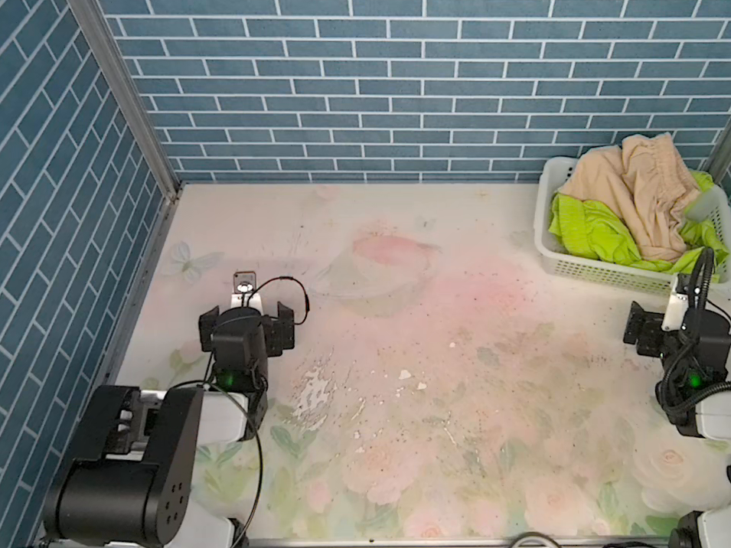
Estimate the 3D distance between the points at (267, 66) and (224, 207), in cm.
33.7
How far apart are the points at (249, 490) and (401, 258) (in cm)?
48.5
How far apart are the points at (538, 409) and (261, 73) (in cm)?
78.8
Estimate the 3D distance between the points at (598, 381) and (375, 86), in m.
0.680
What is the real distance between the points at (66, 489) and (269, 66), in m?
0.805
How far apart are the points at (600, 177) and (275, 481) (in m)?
0.779
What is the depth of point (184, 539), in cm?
55.2
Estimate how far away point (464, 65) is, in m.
1.060
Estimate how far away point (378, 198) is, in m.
1.226
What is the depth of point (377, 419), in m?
0.910
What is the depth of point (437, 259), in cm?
111.3
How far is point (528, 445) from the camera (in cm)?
88.1
